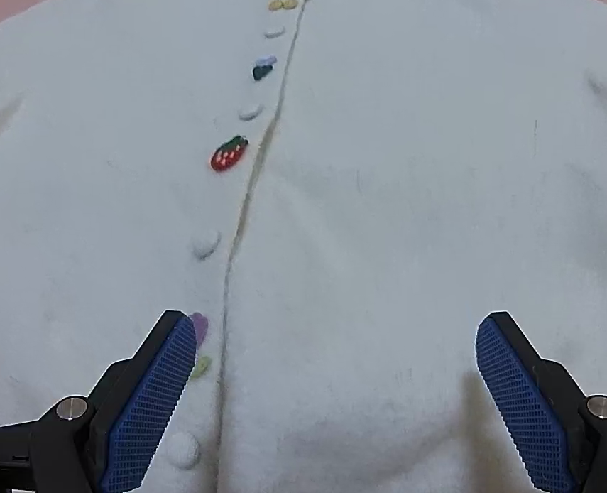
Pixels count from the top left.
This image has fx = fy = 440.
Please determine whether the spot at pixel column 198, row 47 is closer to the camera than the spot at pixel column 456, row 354.
a. No
b. Yes
a.
In three-dimensional space, how far apart are the spot at pixel column 198, row 47 and the spot at pixel column 510, row 77?
a. 8.4 cm
b. 21.4 cm
c. 13.4 cm
d. 5.3 cm
b.
farther from camera: the spot at pixel column 304, row 27 or the spot at pixel column 238, row 115?
a. the spot at pixel column 238, row 115
b. the spot at pixel column 304, row 27
b.
